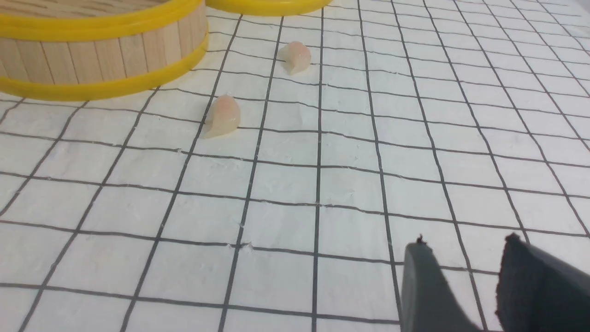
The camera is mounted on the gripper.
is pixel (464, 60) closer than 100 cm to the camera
Yes.

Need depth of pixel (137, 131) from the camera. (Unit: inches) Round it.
Roughly 13 in.

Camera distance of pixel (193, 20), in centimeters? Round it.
Roughly 39 cm.

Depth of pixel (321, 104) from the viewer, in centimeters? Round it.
Roughly 39 cm.

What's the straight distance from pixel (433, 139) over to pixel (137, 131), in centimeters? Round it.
Roughly 25 cm.

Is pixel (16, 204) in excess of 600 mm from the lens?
No.

